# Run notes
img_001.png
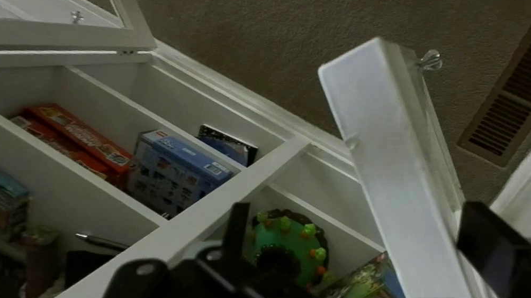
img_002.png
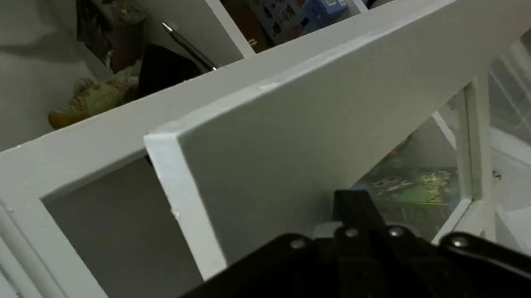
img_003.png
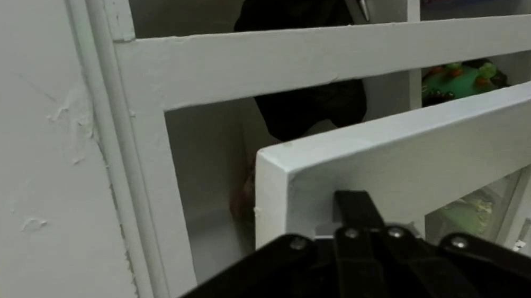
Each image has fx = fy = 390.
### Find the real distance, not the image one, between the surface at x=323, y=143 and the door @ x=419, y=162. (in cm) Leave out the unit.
5.7

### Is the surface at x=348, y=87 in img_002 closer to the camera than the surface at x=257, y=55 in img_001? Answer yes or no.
yes

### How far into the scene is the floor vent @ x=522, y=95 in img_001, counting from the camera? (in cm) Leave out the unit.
93.8

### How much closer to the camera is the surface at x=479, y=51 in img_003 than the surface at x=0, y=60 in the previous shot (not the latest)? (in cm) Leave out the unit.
30.3

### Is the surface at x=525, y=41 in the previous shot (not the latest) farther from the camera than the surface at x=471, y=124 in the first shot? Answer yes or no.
no

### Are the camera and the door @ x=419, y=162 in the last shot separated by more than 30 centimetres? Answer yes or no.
no

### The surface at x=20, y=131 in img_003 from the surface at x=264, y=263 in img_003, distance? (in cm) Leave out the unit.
14.4

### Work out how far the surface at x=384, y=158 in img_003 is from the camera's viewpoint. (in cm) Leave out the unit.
18.1

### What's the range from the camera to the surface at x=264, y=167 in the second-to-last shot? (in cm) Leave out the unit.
14.4

